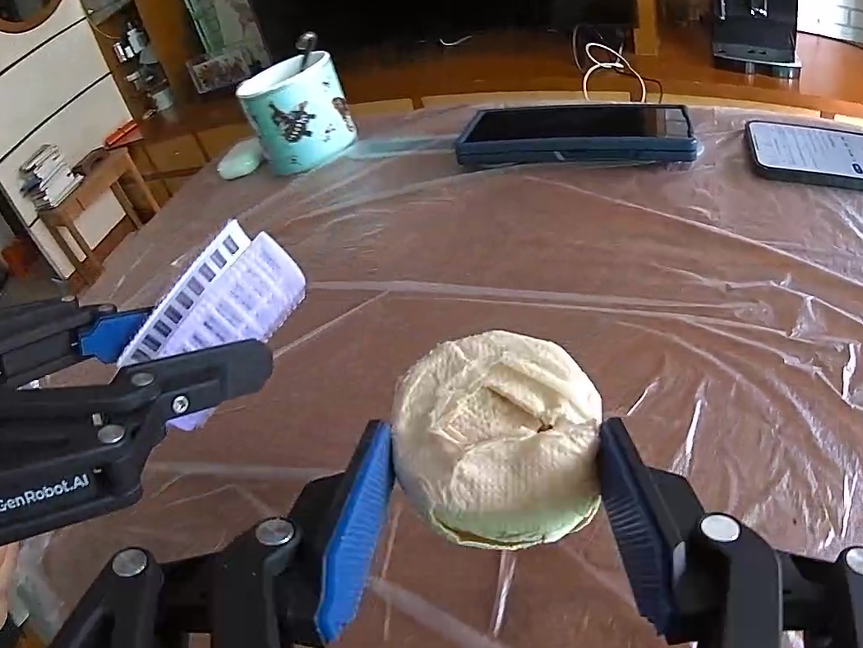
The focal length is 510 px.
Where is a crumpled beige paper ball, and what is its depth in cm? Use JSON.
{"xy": [497, 460], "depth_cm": 10.7}
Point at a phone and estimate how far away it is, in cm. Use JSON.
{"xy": [842, 159], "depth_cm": 26.5}
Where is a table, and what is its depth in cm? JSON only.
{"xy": [809, 353], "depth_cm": 18.7}
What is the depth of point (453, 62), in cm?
133.3
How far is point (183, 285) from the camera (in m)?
0.158
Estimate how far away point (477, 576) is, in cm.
15.6
